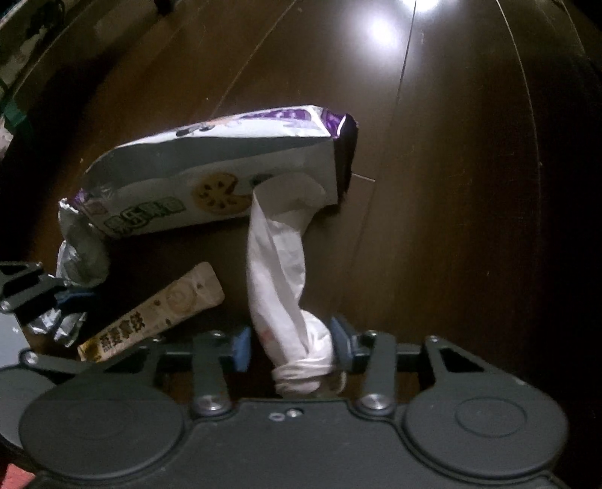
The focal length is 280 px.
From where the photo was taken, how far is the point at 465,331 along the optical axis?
0.169 metres

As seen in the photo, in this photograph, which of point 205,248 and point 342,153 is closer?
point 342,153

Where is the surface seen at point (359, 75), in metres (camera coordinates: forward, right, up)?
(0.214, 0.060, 0.165)

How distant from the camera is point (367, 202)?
19.1 centimetres

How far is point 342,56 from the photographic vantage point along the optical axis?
0.221 metres

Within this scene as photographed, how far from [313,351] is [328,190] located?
0.100m

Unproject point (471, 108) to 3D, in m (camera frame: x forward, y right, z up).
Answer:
(0.200, 0.168, 0.140)

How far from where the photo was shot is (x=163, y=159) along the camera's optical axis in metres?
0.139

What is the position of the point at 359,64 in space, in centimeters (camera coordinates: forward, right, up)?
(21.7, 6.2, 18.2)

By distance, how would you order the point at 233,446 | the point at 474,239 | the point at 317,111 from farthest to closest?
the point at 474,239, the point at 317,111, the point at 233,446

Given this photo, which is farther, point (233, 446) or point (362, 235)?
point (362, 235)

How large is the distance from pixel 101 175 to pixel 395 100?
0.764ft

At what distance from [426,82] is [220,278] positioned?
25.2 centimetres

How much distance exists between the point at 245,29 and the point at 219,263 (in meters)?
0.270

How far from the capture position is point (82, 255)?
15.4 cm

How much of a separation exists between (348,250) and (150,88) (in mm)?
267

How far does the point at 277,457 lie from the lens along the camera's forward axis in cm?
4.2

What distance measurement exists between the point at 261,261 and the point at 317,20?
0.976 ft

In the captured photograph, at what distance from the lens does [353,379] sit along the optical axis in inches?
6.13

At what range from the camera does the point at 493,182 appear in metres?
0.186

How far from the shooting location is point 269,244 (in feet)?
0.410

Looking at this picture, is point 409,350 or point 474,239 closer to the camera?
point 409,350

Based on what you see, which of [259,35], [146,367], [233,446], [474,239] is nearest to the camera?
[233,446]
